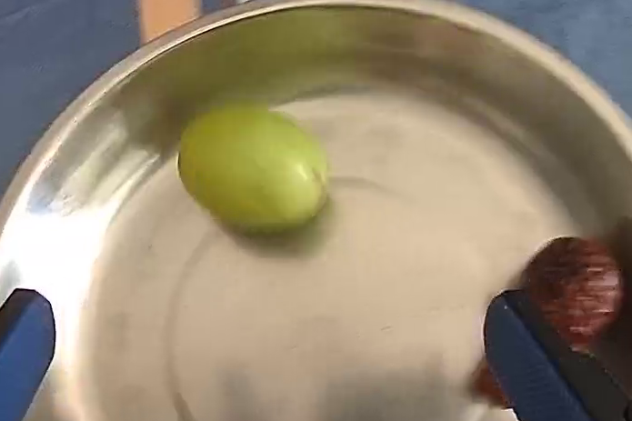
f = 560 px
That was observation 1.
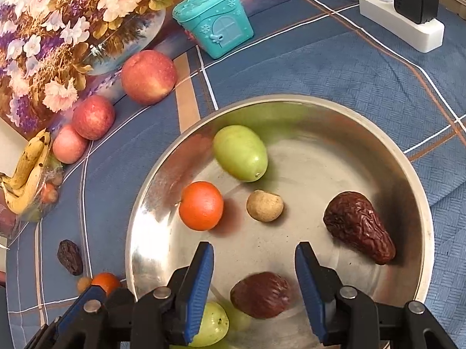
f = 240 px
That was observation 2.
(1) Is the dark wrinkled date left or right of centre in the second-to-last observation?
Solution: right
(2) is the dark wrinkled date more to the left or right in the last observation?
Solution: left
